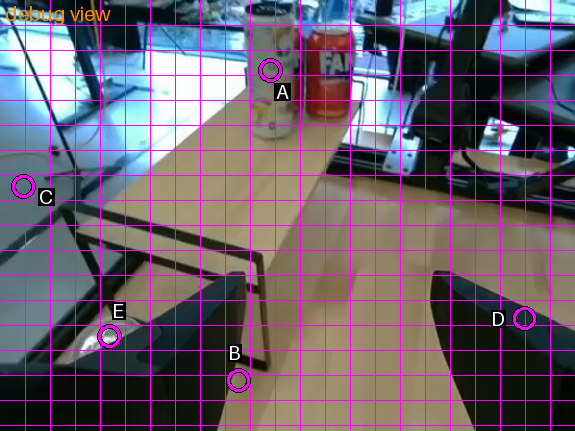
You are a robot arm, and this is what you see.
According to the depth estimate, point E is thirty-two centimetres from the camera.
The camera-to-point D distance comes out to seven centimetres.
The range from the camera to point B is forty-two centimetres.
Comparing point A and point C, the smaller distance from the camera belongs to point A.
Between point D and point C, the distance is two hundred fifty-nine centimetres.
